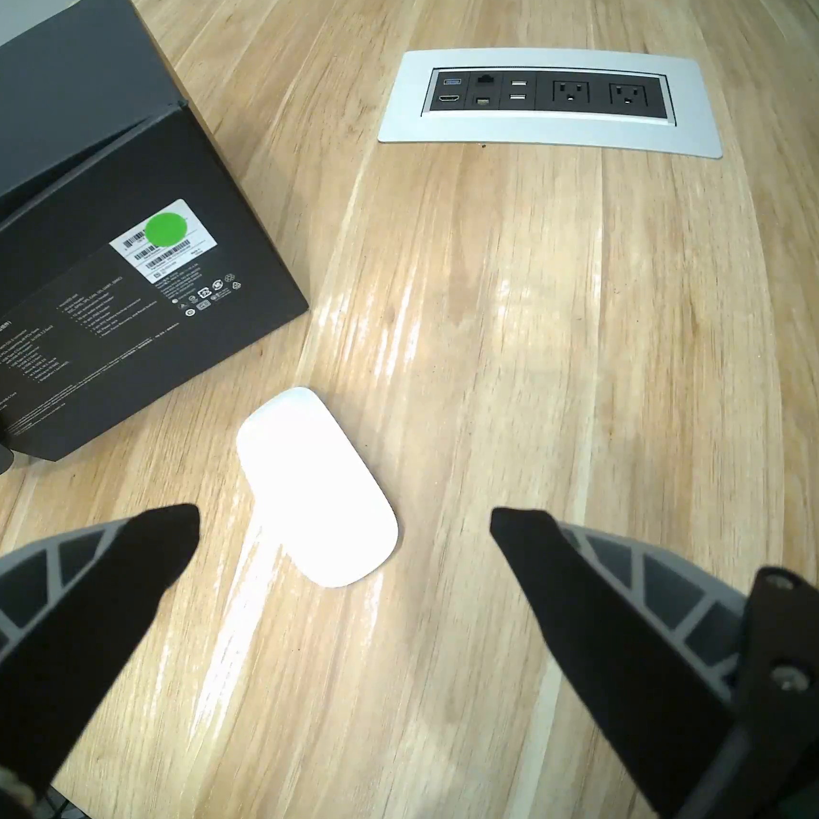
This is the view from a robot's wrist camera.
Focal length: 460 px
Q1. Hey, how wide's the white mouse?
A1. roughly 0.067 metres

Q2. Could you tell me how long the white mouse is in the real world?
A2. close to 0.112 metres

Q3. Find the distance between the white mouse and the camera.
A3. Estimated at 0.247 metres.

